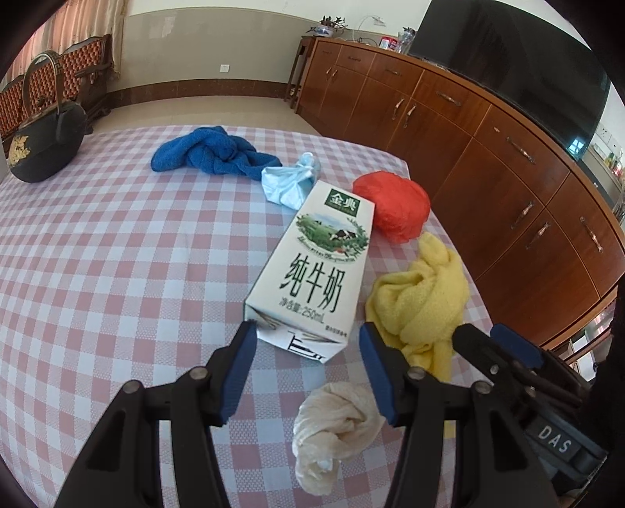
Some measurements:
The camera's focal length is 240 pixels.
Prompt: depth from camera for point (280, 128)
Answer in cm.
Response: Roughly 149.0 centimetres

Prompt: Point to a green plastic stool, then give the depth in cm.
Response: No green plastic stool visible

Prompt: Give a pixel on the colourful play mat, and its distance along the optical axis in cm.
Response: Colourful play mat not found

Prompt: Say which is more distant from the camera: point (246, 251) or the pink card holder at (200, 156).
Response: Not in the image

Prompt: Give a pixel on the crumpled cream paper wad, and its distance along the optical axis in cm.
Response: (335, 425), 8.7 centimetres

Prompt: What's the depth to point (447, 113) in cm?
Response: Roughly 70.0 centimetres

